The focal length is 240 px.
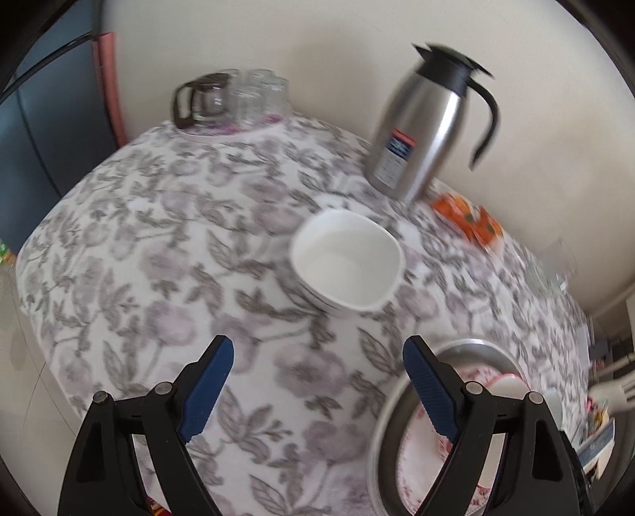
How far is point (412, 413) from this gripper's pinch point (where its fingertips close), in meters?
0.131

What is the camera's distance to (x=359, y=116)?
1.536 feet

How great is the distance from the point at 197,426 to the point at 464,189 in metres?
0.608

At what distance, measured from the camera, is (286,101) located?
17.51 inches

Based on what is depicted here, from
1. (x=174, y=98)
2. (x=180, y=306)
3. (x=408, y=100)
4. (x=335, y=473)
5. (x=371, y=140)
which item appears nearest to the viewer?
(x=335, y=473)

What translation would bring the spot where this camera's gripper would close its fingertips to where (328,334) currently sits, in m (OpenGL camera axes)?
(0.013, -0.032, -0.127)

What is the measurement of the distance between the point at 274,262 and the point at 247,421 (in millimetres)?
181

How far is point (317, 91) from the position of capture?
46.0 cm

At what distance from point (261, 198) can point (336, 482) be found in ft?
1.214

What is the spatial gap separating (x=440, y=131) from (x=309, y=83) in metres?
0.360

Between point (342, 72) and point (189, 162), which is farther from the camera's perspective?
point (342, 72)

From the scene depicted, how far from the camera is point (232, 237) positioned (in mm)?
293

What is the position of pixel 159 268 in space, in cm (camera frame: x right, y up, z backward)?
(-19.3, 0.5, -25.6)

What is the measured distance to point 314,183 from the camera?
0.372m

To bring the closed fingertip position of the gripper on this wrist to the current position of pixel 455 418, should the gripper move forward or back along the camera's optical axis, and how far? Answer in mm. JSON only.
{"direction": "back", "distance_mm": 71}

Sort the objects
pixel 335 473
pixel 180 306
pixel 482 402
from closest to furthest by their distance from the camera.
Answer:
1. pixel 482 402
2. pixel 335 473
3. pixel 180 306

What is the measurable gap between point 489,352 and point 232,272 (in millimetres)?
315

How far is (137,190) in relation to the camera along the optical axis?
0.308 meters

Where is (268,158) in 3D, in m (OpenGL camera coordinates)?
(-0.084, 0.199, -0.387)

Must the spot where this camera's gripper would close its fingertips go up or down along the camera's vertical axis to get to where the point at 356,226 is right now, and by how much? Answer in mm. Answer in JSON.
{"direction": "up", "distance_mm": 88}

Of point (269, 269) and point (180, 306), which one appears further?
point (269, 269)

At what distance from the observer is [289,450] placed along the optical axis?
190 millimetres

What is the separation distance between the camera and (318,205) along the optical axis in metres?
0.345

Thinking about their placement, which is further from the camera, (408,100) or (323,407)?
(408,100)

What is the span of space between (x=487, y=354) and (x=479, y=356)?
0.012m

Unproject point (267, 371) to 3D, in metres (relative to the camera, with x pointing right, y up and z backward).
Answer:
(-0.049, -0.098, -0.227)

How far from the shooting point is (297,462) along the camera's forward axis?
0.184 m
